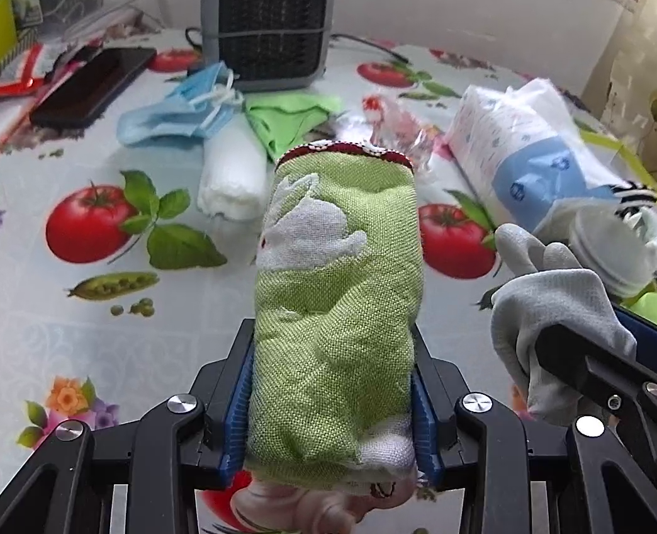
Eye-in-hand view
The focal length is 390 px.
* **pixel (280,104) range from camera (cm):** 27
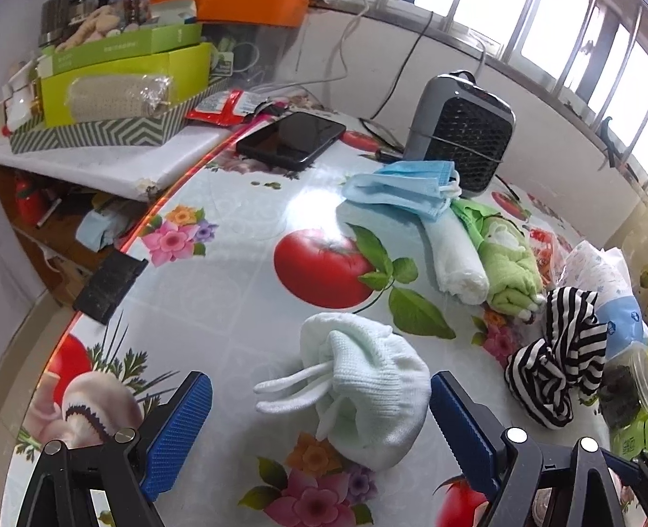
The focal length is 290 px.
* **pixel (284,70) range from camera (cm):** 55
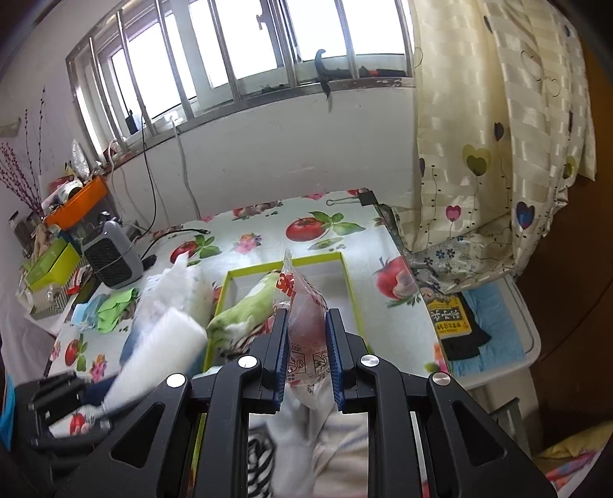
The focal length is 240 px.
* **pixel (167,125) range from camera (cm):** 49
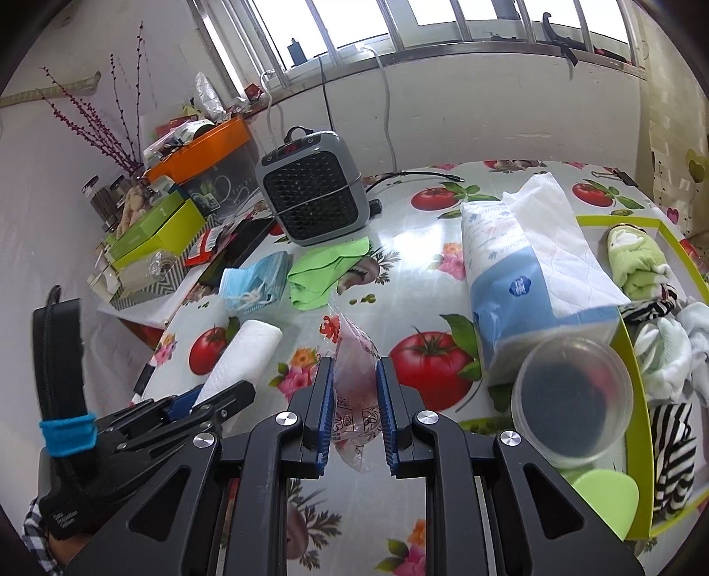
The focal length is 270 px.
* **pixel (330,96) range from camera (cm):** 47
